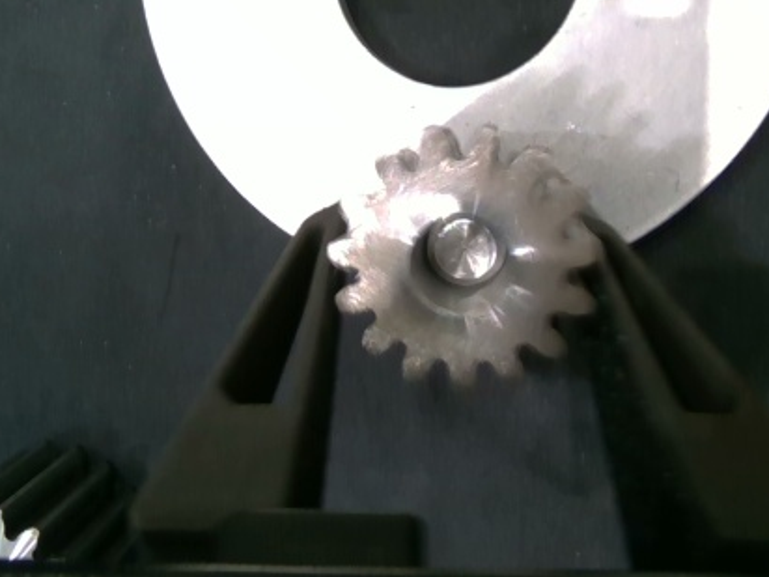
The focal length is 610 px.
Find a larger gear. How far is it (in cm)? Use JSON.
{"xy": [461, 266], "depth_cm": 10.3}
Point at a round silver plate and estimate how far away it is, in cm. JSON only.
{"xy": [237, 114], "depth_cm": 13.7}
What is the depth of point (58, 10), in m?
0.144
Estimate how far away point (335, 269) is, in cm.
10.4
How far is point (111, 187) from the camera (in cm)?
15.3
